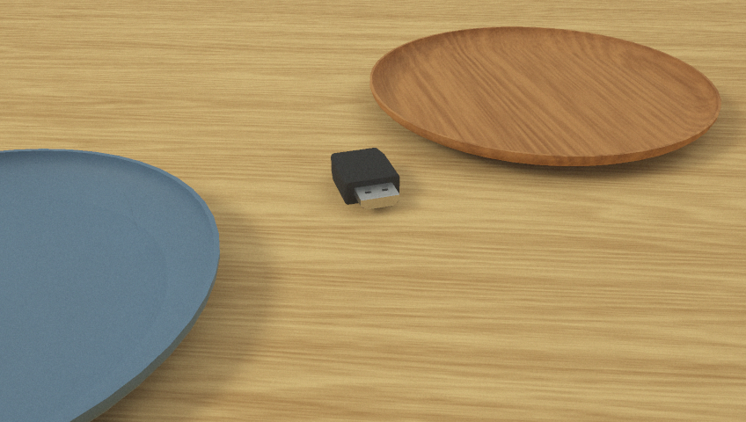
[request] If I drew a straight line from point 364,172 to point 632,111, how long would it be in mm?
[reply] 136mm.
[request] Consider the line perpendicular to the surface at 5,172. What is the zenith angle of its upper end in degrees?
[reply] 36°.
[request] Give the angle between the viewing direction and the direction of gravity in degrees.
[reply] 58°.
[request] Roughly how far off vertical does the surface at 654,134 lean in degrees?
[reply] 90°.
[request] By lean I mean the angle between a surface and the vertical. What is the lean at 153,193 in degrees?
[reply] 56°.
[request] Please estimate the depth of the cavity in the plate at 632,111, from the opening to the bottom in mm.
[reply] 9mm.
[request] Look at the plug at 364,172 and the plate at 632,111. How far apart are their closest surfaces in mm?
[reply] 20mm.
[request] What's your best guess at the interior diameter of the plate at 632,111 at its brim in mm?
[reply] 152mm.
